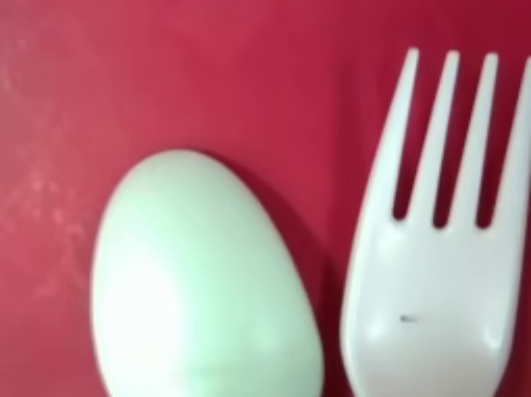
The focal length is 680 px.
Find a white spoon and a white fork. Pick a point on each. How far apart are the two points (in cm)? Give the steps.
White spoon: at (207, 343), depth ≈ 10.1 cm
White fork: at (434, 277), depth ≈ 9.8 cm
Difference in the image plane ≈ 3.5 cm
Depth difference = 10.1 − 9.8 = 0.3 cm
Straight-line distance = √(difference in the image plane² + depth difference²) = √(3.5² + 0.3²) = 3.5 cm
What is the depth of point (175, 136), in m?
0.103
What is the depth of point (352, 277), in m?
0.100
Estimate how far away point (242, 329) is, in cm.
10.0
